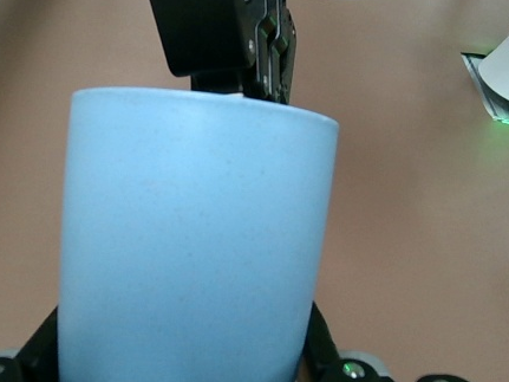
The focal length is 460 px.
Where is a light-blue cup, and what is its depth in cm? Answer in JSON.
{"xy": [196, 192], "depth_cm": 9.6}
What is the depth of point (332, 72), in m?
0.828
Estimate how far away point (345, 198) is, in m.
0.643
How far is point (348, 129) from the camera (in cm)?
73.6
